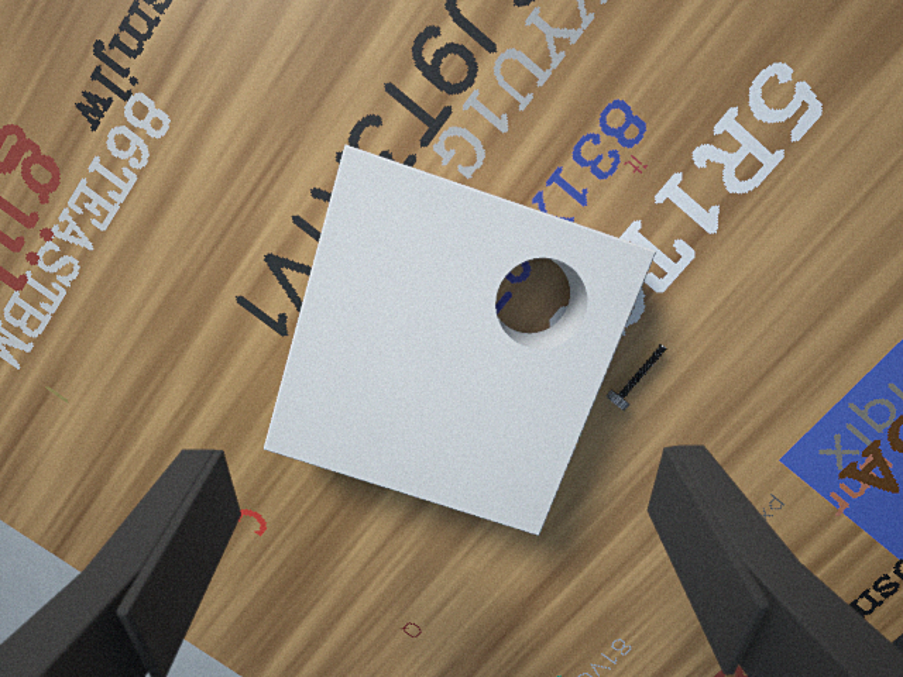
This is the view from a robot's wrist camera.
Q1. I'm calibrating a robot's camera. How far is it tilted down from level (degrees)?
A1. 78

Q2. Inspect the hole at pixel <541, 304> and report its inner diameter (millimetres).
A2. 24

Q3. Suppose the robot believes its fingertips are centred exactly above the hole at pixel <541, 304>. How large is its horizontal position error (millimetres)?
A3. 37

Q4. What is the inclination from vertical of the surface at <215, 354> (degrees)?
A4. 90

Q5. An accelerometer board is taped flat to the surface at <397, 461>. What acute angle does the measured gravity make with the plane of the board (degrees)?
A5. 90

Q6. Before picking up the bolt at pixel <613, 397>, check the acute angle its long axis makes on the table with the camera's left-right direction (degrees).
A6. 53

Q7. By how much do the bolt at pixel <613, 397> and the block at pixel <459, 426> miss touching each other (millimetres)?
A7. 9

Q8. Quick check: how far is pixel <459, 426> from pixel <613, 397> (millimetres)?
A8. 50

